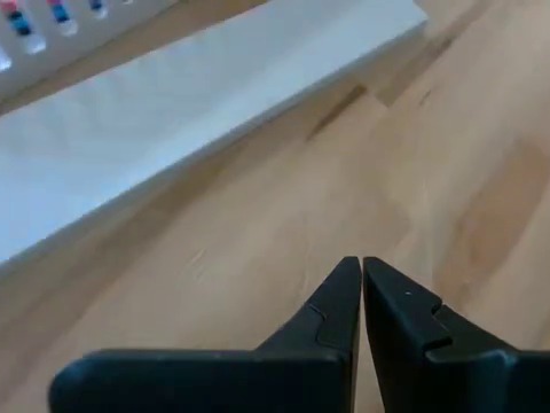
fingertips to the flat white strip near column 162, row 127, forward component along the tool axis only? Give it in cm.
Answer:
Roughly 6.3 centimetres.
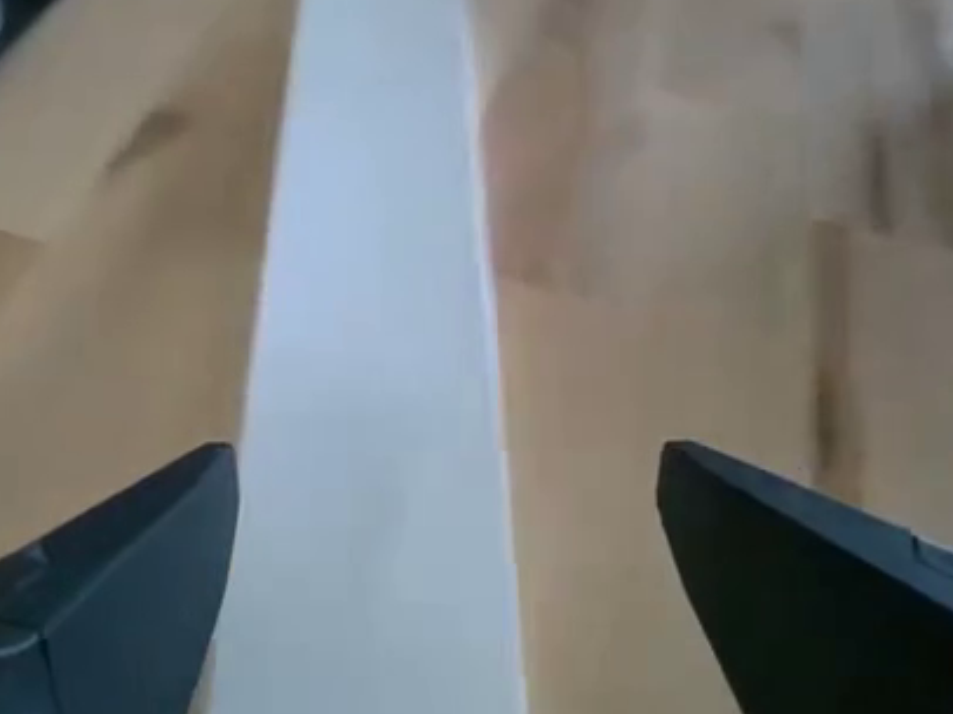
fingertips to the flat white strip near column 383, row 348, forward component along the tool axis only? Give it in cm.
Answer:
Roughly 5.3 centimetres.
